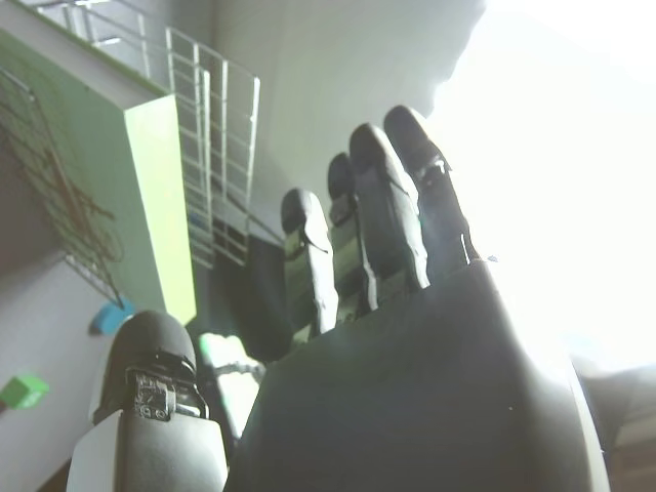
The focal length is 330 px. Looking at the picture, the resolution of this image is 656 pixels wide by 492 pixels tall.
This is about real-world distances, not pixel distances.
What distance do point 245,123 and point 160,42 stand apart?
128 millimetres

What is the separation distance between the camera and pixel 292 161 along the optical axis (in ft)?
1.410

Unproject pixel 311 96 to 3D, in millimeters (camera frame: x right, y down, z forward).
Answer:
(-41, -179, 377)

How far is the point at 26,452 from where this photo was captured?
1.495 ft

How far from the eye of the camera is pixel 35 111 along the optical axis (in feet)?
0.598

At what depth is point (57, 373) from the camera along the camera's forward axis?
427 mm

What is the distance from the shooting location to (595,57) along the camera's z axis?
28.7 centimetres

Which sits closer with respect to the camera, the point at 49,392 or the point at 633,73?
the point at 633,73

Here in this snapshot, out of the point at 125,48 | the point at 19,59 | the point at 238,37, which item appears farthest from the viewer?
the point at 238,37

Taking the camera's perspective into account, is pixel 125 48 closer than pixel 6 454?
Yes

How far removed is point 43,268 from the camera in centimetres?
32.3

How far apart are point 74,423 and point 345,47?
68.5 centimetres

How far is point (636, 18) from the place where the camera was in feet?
0.866

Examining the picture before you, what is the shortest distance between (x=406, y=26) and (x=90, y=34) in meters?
0.264

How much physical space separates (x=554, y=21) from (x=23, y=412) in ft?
2.374

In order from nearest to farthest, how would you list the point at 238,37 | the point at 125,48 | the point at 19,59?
the point at 19,59
the point at 125,48
the point at 238,37

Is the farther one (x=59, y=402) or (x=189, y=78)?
(x=59, y=402)

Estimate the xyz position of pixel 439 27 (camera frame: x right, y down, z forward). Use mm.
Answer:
(85, -210, 304)

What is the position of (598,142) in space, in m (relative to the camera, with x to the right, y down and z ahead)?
(0.251, -0.113, 0.329)

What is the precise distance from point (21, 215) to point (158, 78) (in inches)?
6.74

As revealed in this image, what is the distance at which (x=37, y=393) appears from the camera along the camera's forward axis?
0.379 metres

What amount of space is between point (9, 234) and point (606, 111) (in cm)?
54.7

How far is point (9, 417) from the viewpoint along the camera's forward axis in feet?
1.287
